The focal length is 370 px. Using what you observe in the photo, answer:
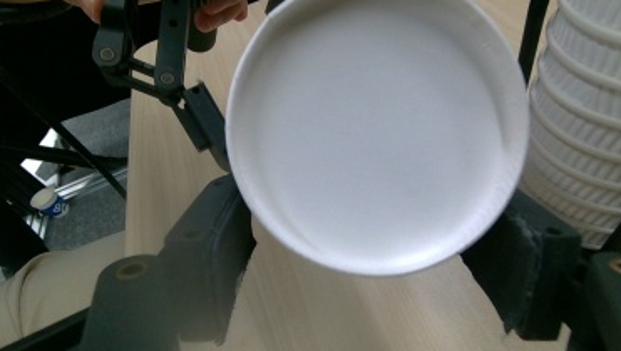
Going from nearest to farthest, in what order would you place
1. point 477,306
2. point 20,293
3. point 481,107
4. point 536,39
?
point 481,107
point 536,39
point 477,306
point 20,293

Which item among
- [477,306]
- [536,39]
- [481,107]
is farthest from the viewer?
[477,306]

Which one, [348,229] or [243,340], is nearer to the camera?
[348,229]

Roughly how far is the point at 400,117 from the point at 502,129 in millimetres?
21

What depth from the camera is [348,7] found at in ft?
0.232

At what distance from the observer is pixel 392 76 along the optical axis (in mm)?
74

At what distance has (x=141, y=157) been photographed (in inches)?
12.91

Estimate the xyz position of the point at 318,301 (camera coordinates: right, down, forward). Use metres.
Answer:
(0.005, 0.070, 0.202)

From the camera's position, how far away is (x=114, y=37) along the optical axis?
0.449 feet

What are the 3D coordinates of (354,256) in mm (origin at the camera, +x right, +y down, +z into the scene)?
(9, 17, 76)

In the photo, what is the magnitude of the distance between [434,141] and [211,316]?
2.25 inches

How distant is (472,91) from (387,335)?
147 millimetres

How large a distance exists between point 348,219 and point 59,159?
54.22 inches

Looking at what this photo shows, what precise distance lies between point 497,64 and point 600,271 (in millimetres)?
42

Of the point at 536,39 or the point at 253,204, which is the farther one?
the point at 536,39

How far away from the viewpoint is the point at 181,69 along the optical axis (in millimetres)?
143

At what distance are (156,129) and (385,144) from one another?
1.055 feet

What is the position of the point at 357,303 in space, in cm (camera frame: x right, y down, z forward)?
(2.6, 6.9, 19.6)

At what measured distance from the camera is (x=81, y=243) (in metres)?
1.135

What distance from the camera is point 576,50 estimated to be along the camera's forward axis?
0.126 metres

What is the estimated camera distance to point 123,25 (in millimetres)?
138

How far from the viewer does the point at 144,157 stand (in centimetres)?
32.7

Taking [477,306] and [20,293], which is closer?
[477,306]
